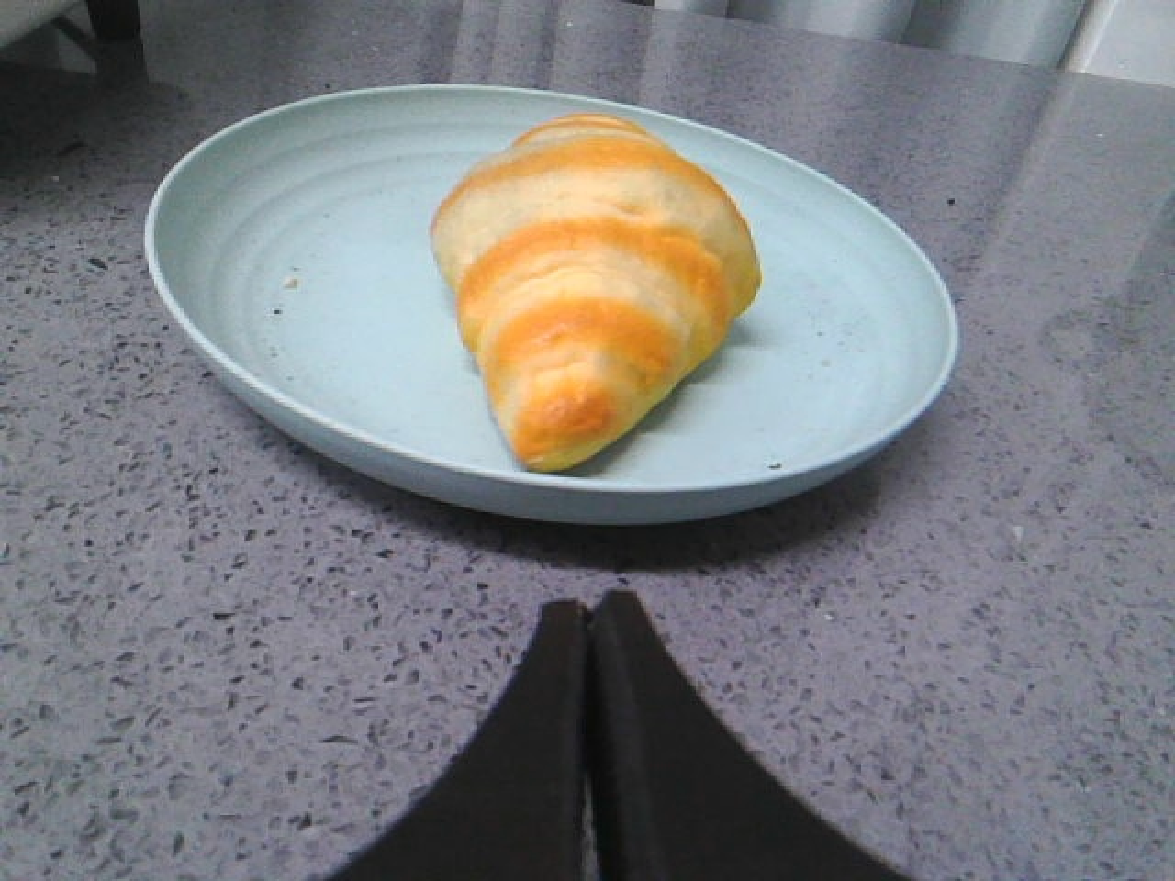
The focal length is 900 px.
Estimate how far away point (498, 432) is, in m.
0.213
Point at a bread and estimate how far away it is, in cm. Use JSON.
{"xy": [597, 257], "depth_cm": 20.7}
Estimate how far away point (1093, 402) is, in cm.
26.8
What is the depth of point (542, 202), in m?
0.215
